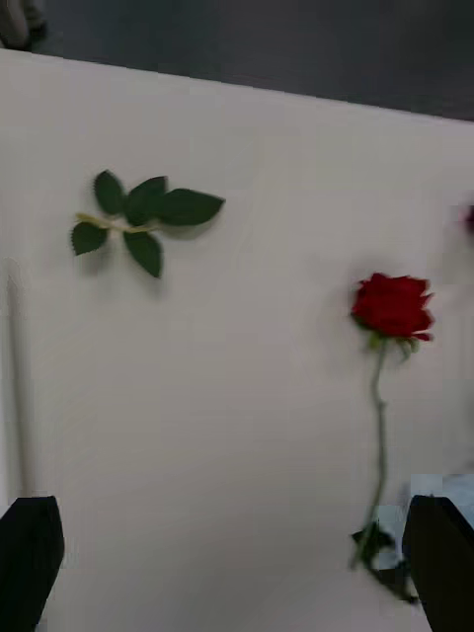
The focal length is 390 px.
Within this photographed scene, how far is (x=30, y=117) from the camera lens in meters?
0.339

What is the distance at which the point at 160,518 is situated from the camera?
32.8cm

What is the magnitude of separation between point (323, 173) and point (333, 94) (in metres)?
1.298

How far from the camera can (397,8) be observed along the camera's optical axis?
1689mm

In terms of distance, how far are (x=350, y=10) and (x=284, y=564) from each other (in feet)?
6.572

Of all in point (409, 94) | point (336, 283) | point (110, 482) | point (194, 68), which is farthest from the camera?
point (409, 94)

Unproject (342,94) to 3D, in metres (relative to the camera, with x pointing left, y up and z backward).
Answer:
(-0.422, 0.876, -1.512)

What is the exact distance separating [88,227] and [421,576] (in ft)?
1.044

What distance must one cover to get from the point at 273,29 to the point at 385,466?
163.5 cm

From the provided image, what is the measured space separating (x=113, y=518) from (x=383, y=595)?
0.946 ft

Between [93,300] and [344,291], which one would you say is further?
[344,291]

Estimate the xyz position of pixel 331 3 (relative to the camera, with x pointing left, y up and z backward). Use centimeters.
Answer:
(-39.6, 128.9, -157.3)

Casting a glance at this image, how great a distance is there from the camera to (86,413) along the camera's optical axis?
0.321m

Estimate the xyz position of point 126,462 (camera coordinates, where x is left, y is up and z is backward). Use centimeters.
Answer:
(9.1, -12.4, -32.6)

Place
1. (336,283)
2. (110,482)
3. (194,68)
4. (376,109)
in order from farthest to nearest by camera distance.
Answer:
(194,68), (376,109), (336,283), (110,482)

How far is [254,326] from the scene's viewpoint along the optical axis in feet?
1.263

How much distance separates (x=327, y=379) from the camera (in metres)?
0.405

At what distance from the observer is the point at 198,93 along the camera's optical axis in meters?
0.402

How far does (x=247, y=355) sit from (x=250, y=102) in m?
0.278

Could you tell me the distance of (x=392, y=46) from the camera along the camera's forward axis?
5.392 feet

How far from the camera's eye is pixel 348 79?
1.534 meters

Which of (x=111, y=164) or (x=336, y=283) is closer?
(x=111, y=164)
